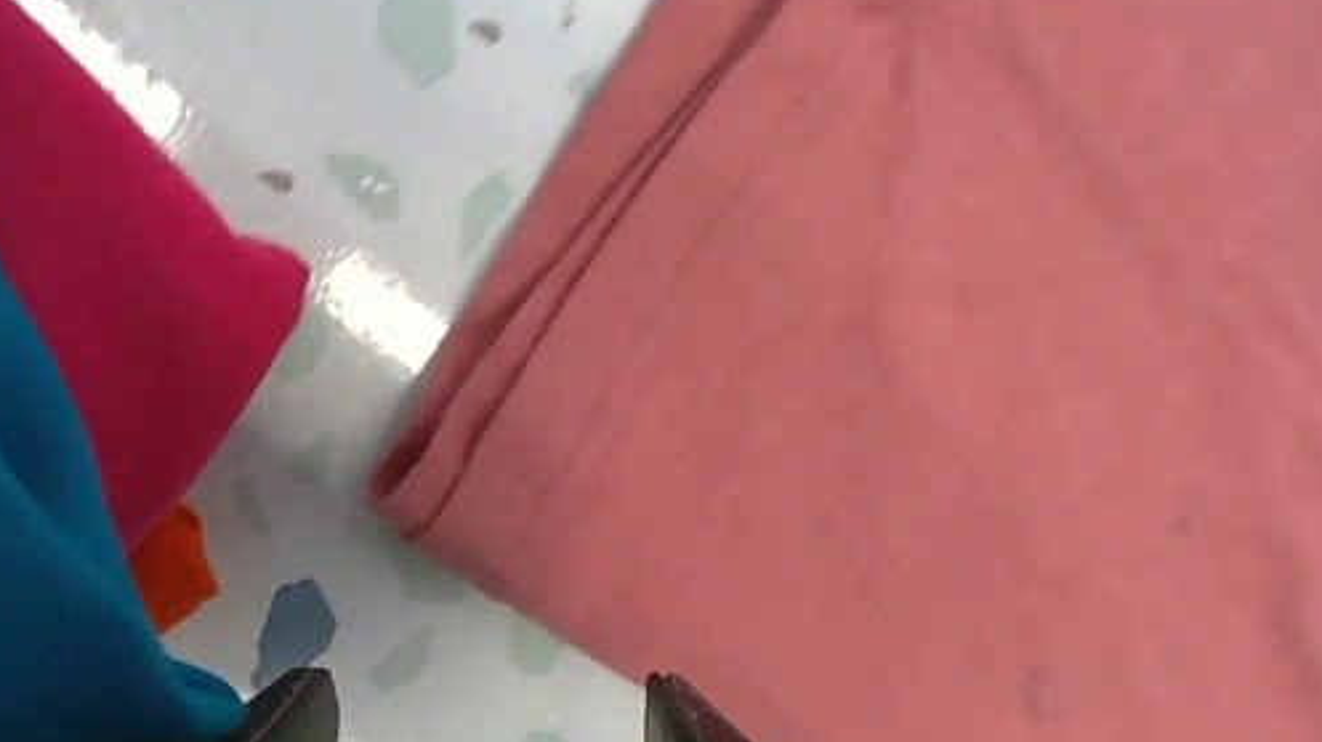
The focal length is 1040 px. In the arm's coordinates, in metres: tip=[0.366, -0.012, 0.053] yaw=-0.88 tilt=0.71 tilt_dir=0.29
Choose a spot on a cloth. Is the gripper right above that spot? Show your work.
Cloth: at (903, 384)
Spot straight below the gripper: (421, 616)
Offset right in the image ≈ 0.100 m
Offset up in the image ≈ 0.041 m
Image right, in the arm's axes = (cos(yaw), sin(yaw)) = (cos(-0.88), sin(-0.88)) = (0.637, -0.771)
Image up, in the arm's axes = (-sin(yaw), cos(yaw)) = (0.771, 0.637)
Move = offset right * image right + offset up * image up = 0.100 * (0.637, -0.771) + 0.041 * (0.771, 0.637) = (0.095, -0.051) m
New position = tip + move = (0.366, -0.012) + (0.095, -0.051) = (0.461, -0.063) m
Length of the move = sqrt(0.095^2 + (-0.051)^2) = 0.108 m
Lined up (within 0.02 m)? 0.108 >= 0.02, so no
